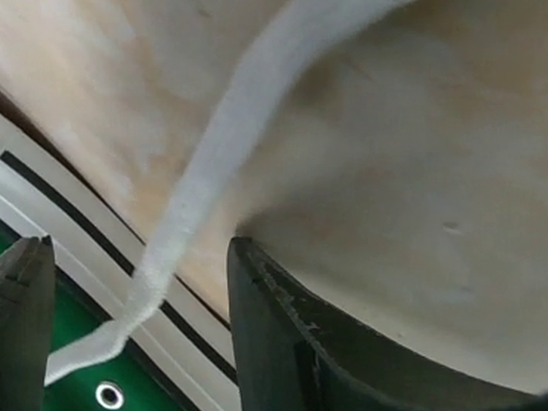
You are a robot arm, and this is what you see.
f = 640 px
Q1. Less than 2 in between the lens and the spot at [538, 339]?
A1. no

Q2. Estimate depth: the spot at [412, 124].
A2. 3.6 in

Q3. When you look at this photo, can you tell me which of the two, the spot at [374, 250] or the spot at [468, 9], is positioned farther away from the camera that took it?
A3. the spot at [374, 250]

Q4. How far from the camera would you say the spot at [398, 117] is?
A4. 3.6 in

